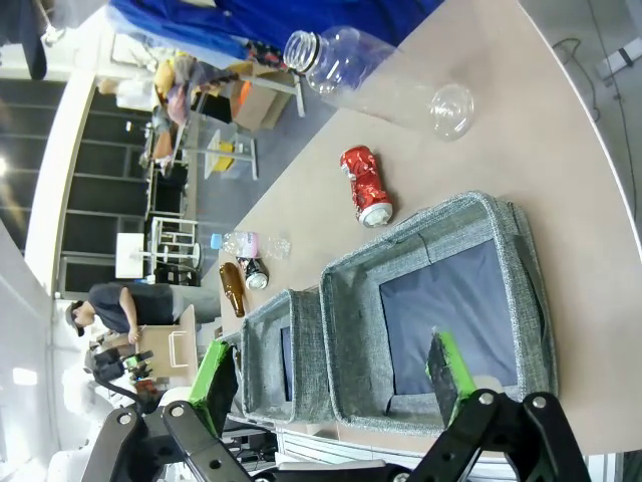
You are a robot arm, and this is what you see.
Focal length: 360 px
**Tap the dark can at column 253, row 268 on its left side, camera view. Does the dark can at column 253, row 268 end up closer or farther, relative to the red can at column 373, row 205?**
Closer.

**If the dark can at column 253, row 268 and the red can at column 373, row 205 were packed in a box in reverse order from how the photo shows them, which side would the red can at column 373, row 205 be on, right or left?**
Left.

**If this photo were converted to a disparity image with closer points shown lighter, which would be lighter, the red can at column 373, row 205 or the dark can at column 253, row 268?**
The red can.

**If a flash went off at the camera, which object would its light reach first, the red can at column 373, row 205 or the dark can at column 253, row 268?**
The red can.

